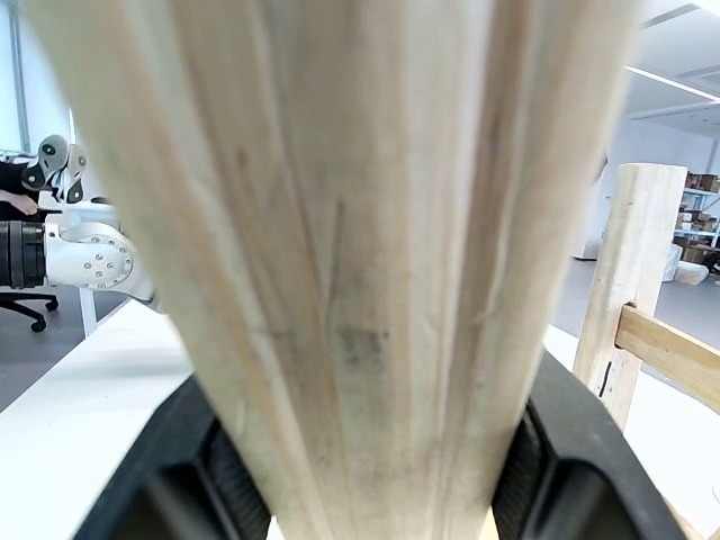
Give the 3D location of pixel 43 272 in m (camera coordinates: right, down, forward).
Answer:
(-0.306, -0.013, 0.315)

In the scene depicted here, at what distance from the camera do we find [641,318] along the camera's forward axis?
0.228m

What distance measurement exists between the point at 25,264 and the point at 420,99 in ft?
1.378

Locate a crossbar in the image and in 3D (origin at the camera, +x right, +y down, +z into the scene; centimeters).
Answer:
[673, 353], at (18.2, 4.1, 20.7)

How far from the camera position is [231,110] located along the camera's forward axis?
35mm

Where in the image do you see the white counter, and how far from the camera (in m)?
(79, 417), 0.294 m

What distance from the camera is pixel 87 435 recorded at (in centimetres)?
27.7

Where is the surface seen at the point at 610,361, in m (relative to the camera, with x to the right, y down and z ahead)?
(0.173, 0.055, 0.250)

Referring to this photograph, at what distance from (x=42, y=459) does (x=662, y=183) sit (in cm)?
47.5

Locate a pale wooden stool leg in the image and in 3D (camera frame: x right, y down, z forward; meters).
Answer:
[348, 259], at (-0.003, -0.003, 0.042)

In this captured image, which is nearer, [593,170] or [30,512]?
[593,170]

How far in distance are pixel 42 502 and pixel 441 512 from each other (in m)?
0.293

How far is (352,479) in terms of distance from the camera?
62 mm

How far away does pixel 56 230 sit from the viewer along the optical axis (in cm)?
32.2

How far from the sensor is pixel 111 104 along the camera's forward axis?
35 millimetres

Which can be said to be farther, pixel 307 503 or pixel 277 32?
pixel 307 503

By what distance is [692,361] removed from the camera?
0.640ft

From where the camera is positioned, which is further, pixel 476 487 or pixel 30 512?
pixel 30 512

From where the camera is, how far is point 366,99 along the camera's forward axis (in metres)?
0.035

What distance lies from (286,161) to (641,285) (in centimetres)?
28.4
